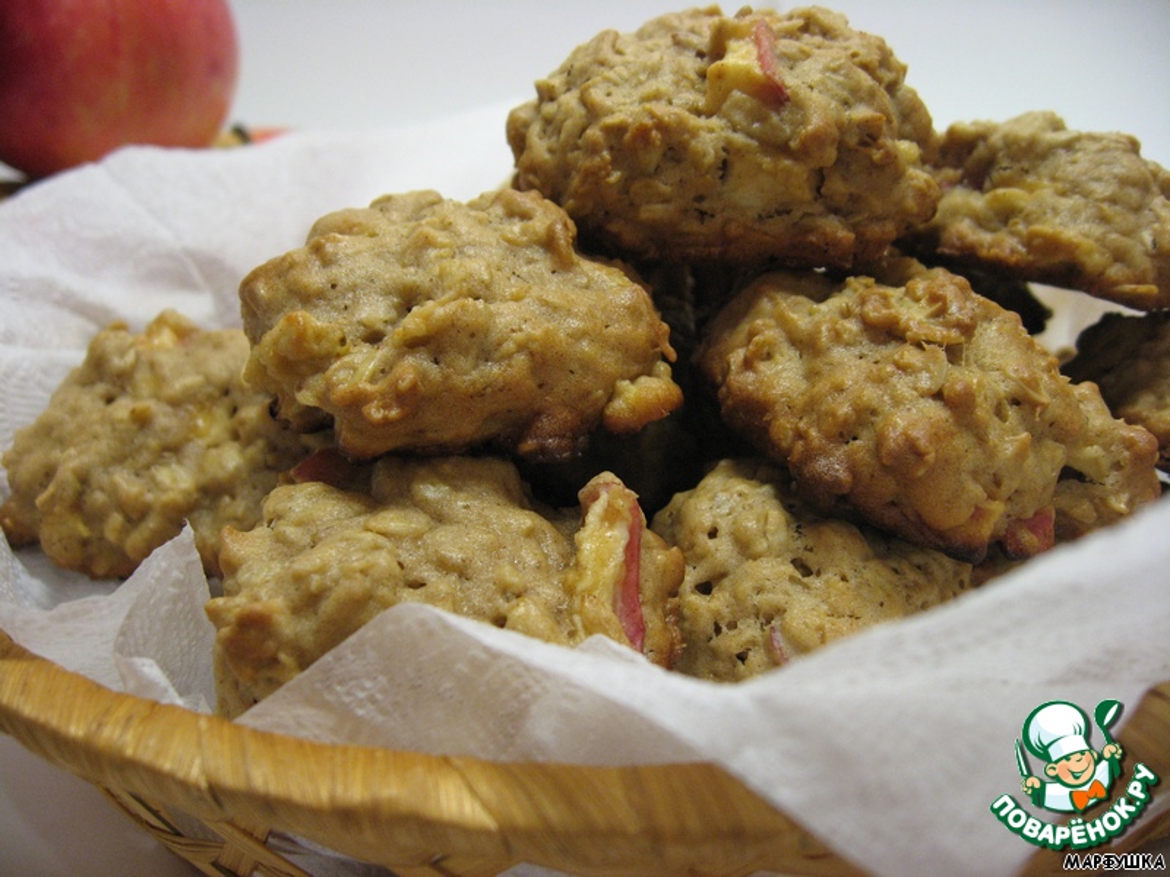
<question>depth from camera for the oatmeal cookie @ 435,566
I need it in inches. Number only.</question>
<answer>7.5</answer>
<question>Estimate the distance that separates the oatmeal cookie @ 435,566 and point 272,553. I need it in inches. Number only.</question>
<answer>0.9</answer>
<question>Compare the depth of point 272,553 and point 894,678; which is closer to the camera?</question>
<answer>point 894,678</answer>
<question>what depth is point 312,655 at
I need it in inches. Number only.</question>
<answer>7.2</answer>
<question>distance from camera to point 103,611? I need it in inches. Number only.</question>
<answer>8.0</answer>
